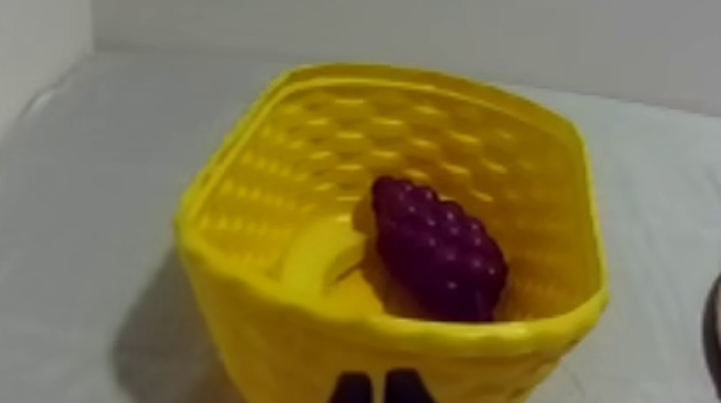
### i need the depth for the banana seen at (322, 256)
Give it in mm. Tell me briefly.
From the lens, the banana seen at (322, 256) is about 412 mm away.

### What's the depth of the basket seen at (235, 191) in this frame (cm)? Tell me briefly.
The depth of the basket seen at (235, 191) is 35.6 cm.

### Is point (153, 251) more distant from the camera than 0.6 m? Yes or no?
no

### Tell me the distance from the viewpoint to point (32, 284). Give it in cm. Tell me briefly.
The z-distance from the camera to point (32, 284) is 41.6 cm.

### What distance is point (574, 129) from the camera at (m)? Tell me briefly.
In this image, the depth of point (574, 129) is roughly 0.385 m.

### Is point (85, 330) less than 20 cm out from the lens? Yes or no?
no

